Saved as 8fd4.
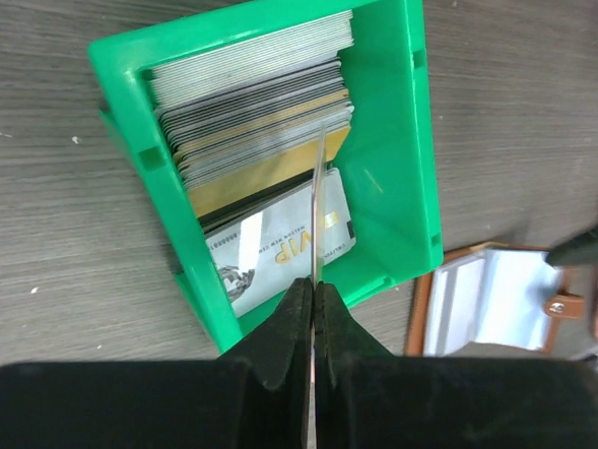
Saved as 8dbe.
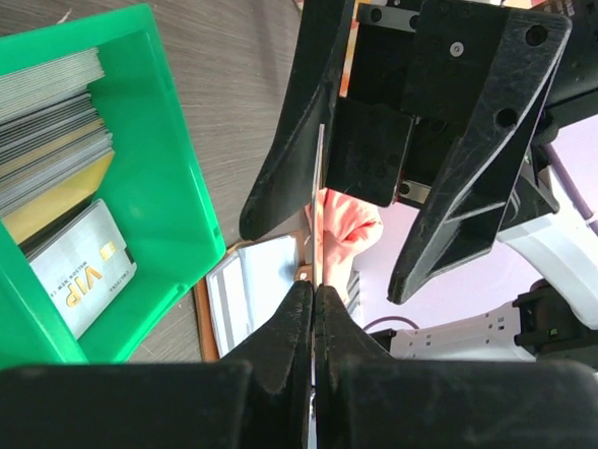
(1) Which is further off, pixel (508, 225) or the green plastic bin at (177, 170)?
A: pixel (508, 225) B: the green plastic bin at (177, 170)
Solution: A
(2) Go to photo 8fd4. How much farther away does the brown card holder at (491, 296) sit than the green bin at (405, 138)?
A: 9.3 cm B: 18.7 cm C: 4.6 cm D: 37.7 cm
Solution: B
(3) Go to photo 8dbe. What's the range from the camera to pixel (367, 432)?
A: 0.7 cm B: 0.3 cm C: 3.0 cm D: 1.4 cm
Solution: C
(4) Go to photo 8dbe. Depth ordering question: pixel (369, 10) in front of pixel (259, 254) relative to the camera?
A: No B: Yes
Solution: B
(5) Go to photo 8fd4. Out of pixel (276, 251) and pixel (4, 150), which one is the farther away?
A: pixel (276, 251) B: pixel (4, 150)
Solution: A
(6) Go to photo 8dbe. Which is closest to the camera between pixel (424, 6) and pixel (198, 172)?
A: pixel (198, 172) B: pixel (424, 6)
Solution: B
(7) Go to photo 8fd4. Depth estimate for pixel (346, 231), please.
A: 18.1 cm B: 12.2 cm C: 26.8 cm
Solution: C
